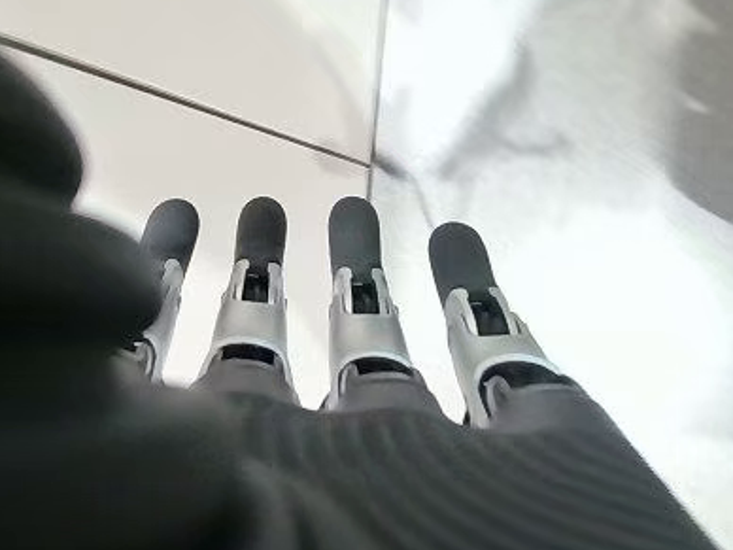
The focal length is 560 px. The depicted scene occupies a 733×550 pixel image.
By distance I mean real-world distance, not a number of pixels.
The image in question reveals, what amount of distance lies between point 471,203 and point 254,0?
1.036 ft

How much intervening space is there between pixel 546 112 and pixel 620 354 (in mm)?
216

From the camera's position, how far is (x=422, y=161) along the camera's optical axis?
552mm

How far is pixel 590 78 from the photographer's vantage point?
1.696 ft

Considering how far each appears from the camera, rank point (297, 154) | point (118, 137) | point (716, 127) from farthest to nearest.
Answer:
point (716, 127), point (297, 154), point (118, 137)

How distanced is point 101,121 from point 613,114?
454 mm

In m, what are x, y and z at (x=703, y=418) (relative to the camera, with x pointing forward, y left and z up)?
(0.526, -0.265, -0.112)

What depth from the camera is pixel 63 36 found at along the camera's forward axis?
6.49 inches

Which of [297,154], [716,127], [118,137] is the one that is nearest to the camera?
[118,137]

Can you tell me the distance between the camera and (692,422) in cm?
52.8

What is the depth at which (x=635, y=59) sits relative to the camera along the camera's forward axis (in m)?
0.507

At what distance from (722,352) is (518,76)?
27.8 centimetres

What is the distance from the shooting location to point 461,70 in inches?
21.10

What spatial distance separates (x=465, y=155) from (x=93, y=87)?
0.411m

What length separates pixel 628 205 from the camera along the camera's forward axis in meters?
0.522

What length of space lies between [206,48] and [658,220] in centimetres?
41.7

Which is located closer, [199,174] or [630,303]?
[199,174]

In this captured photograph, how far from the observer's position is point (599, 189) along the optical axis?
1.724 ft

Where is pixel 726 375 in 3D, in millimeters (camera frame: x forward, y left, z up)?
(520, -280, -76)

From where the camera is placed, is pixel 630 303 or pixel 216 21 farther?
pixel 630 303

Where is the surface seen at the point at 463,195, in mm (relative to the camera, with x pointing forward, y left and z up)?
(548, -89, 75)

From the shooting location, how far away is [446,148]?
54.7 centimetres

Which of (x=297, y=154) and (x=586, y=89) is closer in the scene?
(x=297, y=154)
